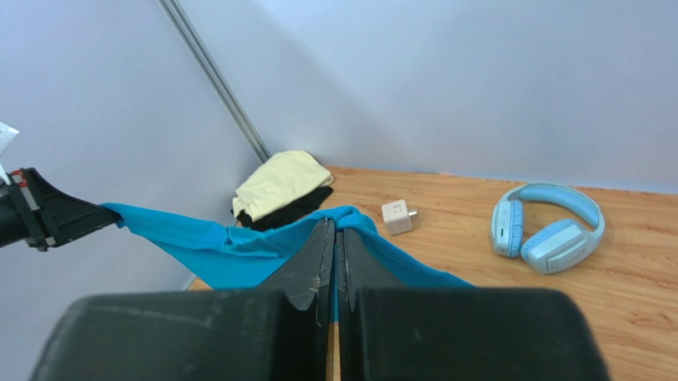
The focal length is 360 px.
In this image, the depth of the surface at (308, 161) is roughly 1.097 meters.
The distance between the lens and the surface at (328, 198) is 1.007 meters.
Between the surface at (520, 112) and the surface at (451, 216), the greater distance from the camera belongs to the surface at (451, 216).
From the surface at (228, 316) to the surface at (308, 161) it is 1.072 meters.
